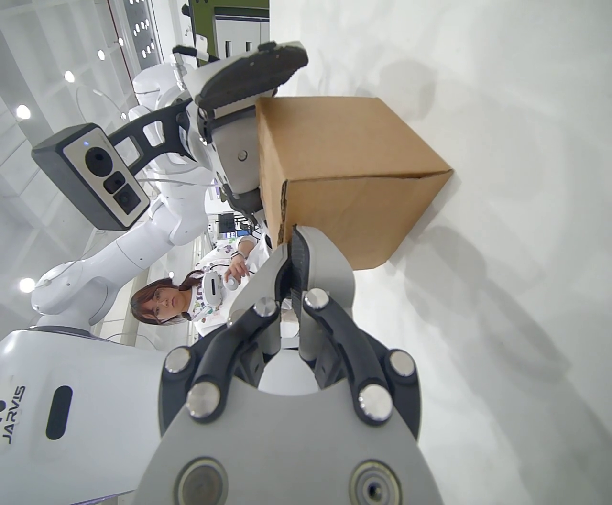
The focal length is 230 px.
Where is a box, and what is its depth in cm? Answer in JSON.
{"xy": [343, 167], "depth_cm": 9.7}
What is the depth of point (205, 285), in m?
0.958
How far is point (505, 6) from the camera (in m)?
0.068
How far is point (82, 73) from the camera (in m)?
3.737
